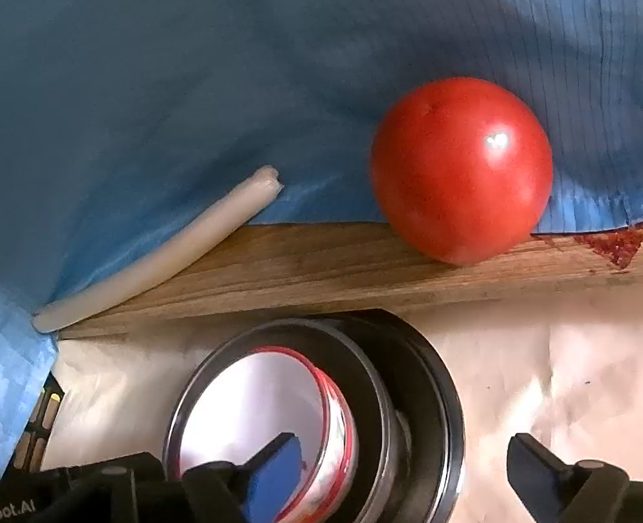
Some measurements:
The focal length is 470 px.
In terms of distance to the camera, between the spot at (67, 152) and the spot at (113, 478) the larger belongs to the spot at (67, 152).
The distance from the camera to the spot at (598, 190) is 16.9 centimeters.
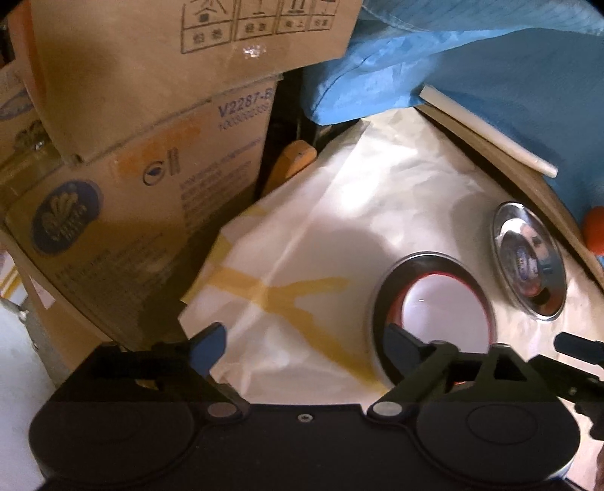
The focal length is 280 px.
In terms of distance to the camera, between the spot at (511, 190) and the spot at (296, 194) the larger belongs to the spot at (511, 190).
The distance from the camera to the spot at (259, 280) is 19.5 centimeters.
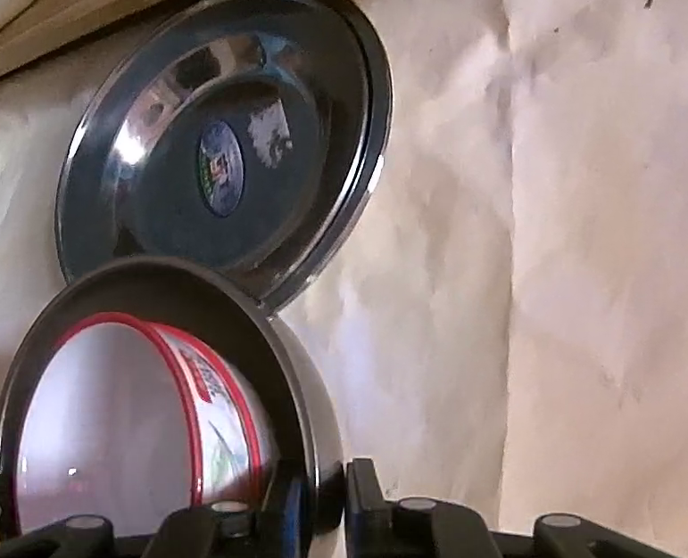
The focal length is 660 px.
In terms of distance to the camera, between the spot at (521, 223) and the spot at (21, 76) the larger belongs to the spot at (21, 76).
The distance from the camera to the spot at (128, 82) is 28.5 centimeters.
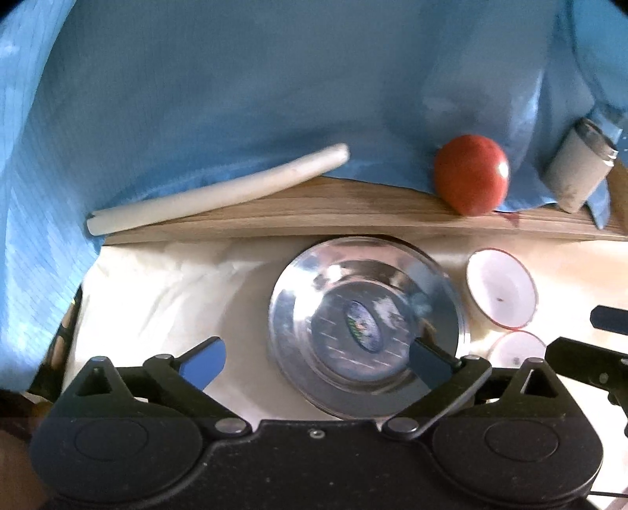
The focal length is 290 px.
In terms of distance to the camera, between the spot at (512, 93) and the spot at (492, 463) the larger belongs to the spot at (512, 93).
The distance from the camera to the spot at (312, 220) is 21.8 centimeters.
